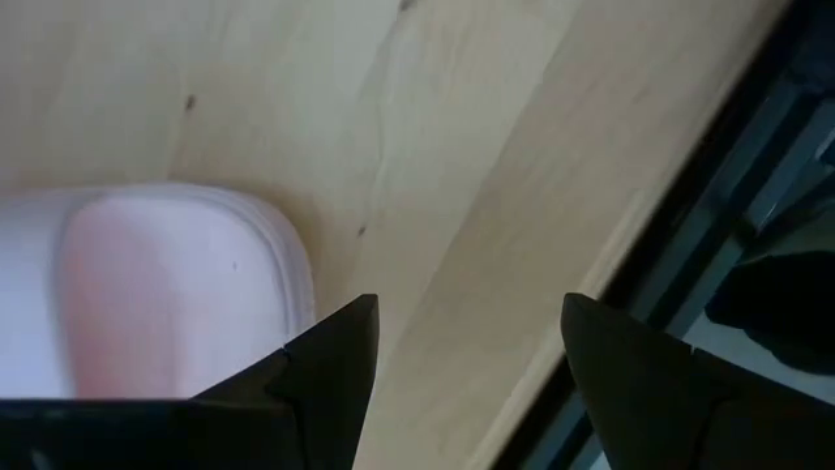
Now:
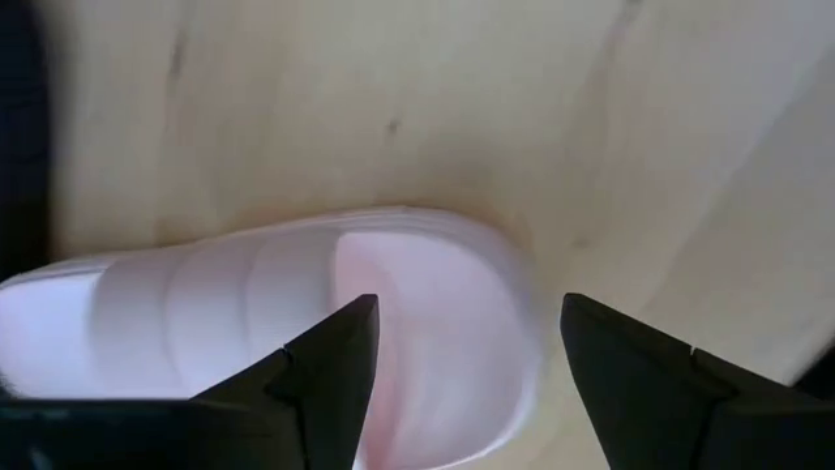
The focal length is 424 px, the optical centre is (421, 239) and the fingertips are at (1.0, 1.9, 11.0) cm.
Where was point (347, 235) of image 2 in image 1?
[112, 199]
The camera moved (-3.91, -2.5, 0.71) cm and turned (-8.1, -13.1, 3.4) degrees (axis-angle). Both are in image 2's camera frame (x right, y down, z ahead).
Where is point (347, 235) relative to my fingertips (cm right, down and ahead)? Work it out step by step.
In image 1: (112, 199)
Lens distortion: small
Corrected for the turn = (112, 199) rotated by (8.1, 13.1, -3.4) degrees = (234, 160)
Parallax in x = 234 - 347 = -113 px
Pixels from centre = 234 - 421 = -187 px
Depth = (focal length * move right - pixels from centre * move ahead) / parallax = (424 * (-3.91) - (-187) * 0.71) / (-113) = (-1657.84 - (-132.77)) / (-113) = -1525.07 / (-113) = 13.5 cm
Right of the camera = (x - centre x) * depth / focal length = (347 - 421) * 13.5 / 424 = -2.4 cm
Down from the camera = (y - centre y) * depth / focal length = (235 - 239) * 13.5 / 424 = -0.1 cm
Offset = (right, down, depth) - fingertips = (-2.4, -0.1, 13.5) - (1.0, 1.9, 11.0) = (-3.4, -2.0, 2.5) cm
Between the fingers? no
